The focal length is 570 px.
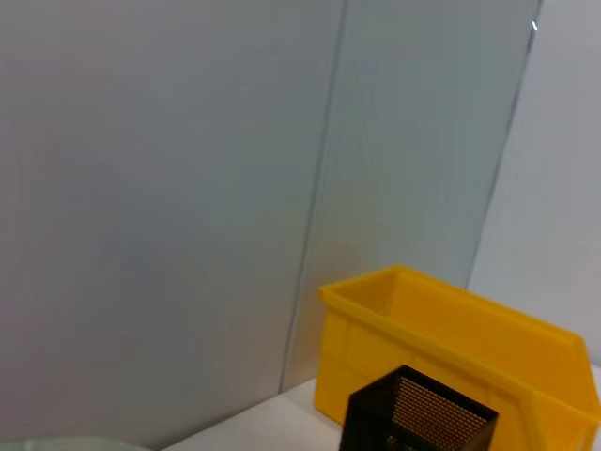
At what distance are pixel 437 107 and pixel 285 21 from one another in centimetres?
27.1

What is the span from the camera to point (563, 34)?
0.74 metres

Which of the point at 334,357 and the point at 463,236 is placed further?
the point at 463,236

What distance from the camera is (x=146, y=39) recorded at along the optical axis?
13.08 inches

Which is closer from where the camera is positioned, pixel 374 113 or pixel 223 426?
pixel 223 426

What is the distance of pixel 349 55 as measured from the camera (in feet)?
1.58

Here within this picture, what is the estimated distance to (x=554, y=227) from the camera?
0.78 m

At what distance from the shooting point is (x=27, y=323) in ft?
1.09

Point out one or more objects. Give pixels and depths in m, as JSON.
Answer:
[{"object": "trash can", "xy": [451, 330], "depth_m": 0.556}, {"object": "pen holder", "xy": [418, 419], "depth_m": 0.406}]

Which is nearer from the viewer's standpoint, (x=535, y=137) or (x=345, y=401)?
(x=345, y=401)

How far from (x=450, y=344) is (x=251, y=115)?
0.994 ft

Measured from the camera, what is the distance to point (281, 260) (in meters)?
0.50

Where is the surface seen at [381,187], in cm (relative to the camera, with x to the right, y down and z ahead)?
(9.1, -4.2, 59.1)

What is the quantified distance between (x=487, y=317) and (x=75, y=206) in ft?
1.24

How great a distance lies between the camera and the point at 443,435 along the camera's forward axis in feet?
1.29

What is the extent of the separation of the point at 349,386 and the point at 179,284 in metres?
0.18

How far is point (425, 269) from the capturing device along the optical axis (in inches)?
28.93

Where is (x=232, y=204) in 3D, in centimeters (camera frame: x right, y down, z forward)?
(-4.6, -1.8, 42.8)
